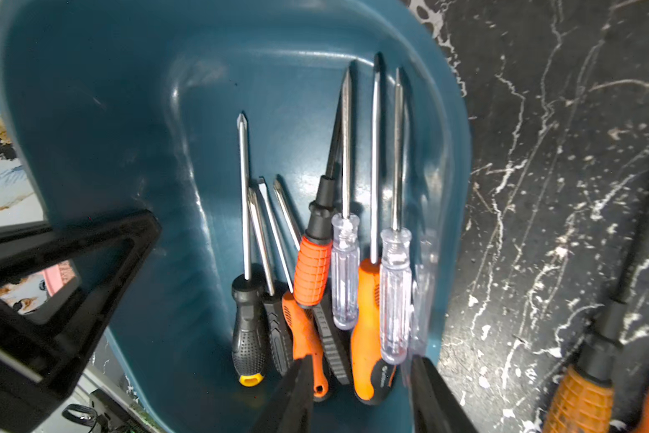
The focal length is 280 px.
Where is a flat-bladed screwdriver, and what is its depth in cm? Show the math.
Location: (345, 259)
Edge pixels: (343, 329), (349, 69)
Apparent size = sqrt((349 - 343)**2 + (329 - 69)**2) = 260 px
Physical size ~ 13.6 cm
Depth = focal length * physical size / apparent size = 280 * 13.6 / 260 = 14.6 cm
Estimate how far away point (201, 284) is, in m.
0.19
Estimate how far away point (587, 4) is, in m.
0.15
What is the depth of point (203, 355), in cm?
19.8
